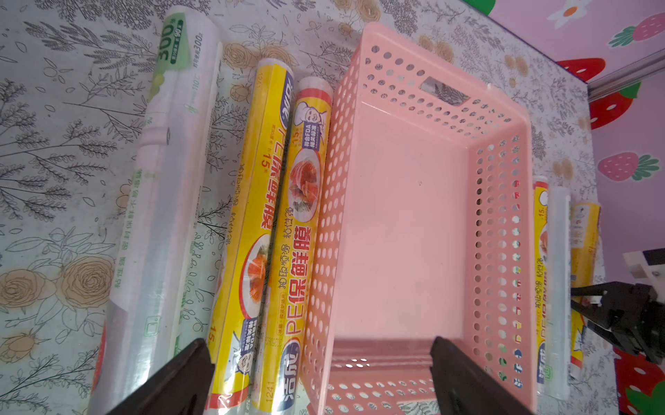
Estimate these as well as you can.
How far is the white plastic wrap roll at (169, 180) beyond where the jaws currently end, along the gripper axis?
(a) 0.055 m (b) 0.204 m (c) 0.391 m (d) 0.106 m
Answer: d
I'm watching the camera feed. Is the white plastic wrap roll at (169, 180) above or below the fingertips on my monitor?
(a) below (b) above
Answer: b
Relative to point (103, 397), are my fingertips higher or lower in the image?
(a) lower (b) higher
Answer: b
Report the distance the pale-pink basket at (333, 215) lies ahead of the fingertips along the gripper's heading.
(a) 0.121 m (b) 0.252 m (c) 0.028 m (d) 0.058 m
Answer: a
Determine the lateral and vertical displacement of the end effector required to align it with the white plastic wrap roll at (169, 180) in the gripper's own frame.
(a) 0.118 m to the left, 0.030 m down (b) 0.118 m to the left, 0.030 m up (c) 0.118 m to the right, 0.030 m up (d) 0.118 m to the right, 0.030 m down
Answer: b
